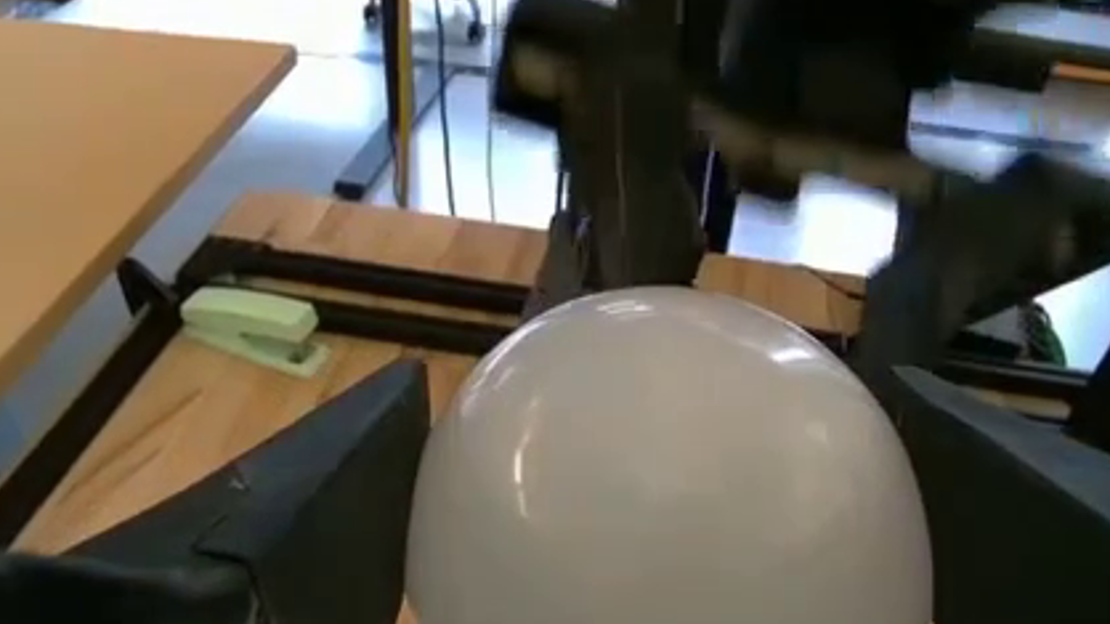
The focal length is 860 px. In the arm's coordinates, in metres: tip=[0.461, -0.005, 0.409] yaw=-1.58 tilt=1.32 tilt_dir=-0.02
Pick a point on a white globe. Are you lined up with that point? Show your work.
White globe: pixel (670, 500)
Where the gripper would land, going straight down: (636, 404)
Offset right in the picture ≈ 0.001 m
Offset up in the picture ≈ -0.025 m
Picture right, in the arm's axes = (cos(yaw), sin(yaw)) = (cos(-1.58), sin(-1.58)) = (-0.009, -1.000)
Picture up, in the arm's axes = (-sin(yaw), cos(yaw)) = (1.000, -0.009)
Move = offset right × picture right + offset up × picture up = 0.001 × (-0.009, -1.000) + (-0.025) × (1.000, -0.009) = (-0.025, -0.001) m
New position = tip + move = (0.461, -0.005) + (-0.025, -0.001) = (0.436, -0.006) m
Distance to move = √((-0.025)² + (-0.001)²) = 0.025 m
Lined up (within 0.02 m)? 0.025 ≥ 0.02, so no
